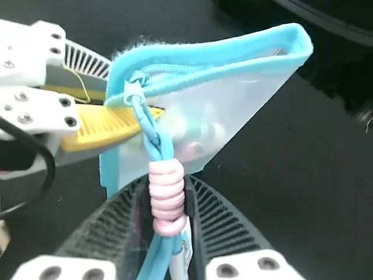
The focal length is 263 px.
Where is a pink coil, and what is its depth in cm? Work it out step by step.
Position in the image: (168, 195)
Edge pixels: (165, 160), (169, 236)
Size in pixels = sqrt((169 - 165)^2 + (236 - 160)^2) = 76 px
Real size: about 3.4 cm
Distance = focal length * real size / size in pixels = 263 * 3.4 / 76 = 11.8 cm
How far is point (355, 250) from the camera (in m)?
0.325
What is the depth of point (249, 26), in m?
0.500
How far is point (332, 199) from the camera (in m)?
0.353
